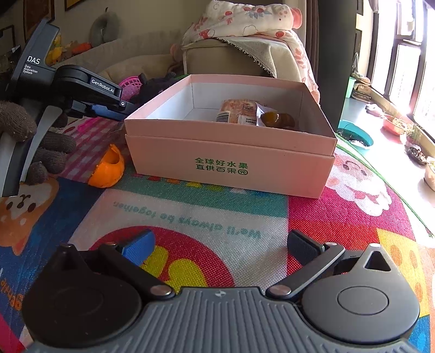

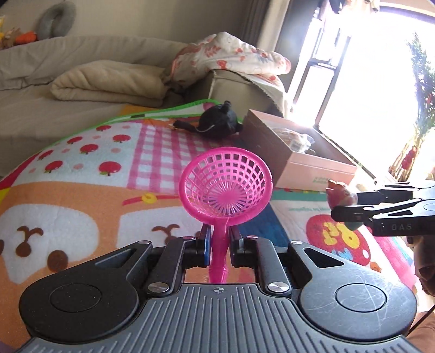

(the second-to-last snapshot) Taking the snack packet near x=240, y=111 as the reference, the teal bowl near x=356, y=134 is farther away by 94 cm.
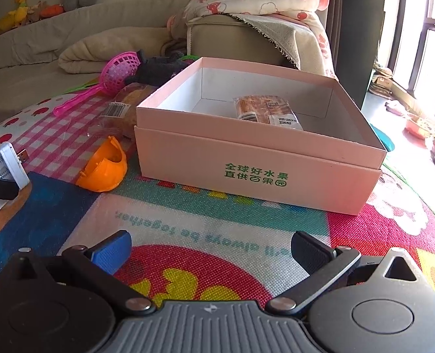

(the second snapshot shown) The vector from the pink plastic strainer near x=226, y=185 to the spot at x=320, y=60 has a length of 330 cm.
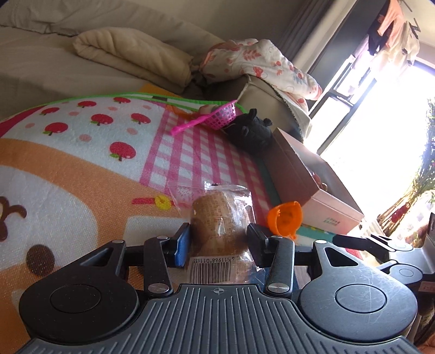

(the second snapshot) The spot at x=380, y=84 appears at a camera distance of 166 cm.
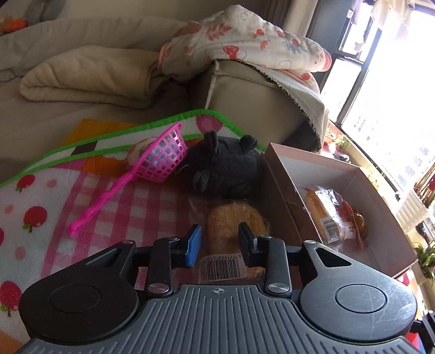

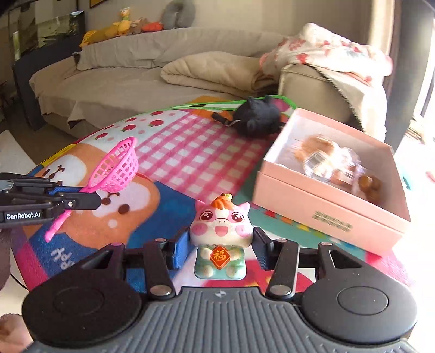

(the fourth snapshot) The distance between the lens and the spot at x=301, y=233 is 29 cm.
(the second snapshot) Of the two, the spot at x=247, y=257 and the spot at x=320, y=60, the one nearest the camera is the spot at x=247, y=257.
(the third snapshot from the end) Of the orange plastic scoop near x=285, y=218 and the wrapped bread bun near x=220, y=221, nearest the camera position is the wrapped bread bun.
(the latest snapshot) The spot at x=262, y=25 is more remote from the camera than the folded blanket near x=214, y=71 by 29 cm.
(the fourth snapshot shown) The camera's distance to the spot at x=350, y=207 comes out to 31 cm.
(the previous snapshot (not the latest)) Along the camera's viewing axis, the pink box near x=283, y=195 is 20 cm out.
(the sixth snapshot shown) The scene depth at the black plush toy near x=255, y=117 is 33 cm.
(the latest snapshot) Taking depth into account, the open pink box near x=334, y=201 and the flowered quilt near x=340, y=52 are 44 cm apart.
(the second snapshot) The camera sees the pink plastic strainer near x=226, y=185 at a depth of 15 cm.
